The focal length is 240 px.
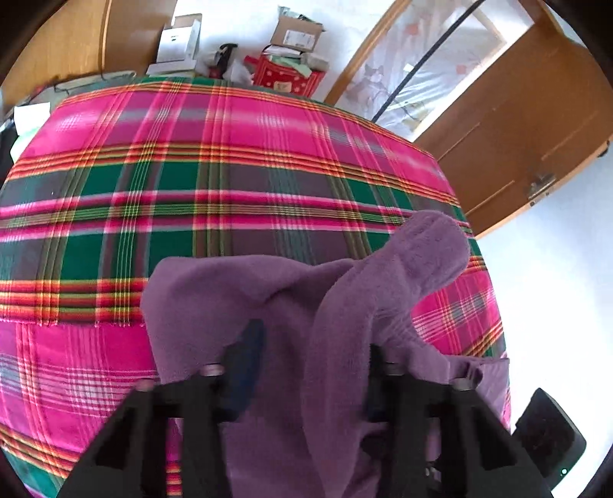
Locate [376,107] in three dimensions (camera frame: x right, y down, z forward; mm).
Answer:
(490, -1086, 1342)

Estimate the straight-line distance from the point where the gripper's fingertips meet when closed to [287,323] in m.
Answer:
0.01

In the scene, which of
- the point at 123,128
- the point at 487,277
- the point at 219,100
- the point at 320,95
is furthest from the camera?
the point at 320,95

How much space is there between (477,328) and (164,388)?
384 mm

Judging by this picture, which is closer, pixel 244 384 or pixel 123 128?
pixel 244 384

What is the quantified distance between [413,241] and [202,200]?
16.4 centimetres

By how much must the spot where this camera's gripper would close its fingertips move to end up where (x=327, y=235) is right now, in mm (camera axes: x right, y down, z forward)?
(21, -62, 93)

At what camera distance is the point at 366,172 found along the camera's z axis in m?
0.30

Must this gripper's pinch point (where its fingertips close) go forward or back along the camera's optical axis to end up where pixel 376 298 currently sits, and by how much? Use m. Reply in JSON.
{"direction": "back", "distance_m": 0.034}

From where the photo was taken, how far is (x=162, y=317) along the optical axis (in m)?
0.11

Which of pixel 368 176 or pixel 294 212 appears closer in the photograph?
pixel 294 212

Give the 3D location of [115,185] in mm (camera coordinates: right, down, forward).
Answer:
(-165, -68, 149)

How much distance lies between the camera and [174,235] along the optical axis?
6.31 inches

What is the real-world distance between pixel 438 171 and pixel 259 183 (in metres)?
0.44

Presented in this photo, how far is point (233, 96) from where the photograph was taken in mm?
257

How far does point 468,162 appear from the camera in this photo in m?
1.01

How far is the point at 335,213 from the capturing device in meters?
0.24

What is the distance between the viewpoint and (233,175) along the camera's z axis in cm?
20.5

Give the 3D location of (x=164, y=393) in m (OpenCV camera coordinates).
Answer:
(-0.049, 0.045, 0.062)

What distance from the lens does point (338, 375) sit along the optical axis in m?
0.09

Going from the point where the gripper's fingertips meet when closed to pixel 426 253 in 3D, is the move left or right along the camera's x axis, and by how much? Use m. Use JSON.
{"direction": "right", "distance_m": 0.055}

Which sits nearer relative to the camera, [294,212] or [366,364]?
[366,364]

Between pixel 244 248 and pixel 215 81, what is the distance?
289mm

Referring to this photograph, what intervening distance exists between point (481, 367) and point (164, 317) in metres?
0.31

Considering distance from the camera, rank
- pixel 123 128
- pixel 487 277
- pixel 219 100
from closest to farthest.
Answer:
pixel 123 128
pixel 219 100
pixel 487 277

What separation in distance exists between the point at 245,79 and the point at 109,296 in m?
1.10

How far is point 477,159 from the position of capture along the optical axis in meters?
0.95
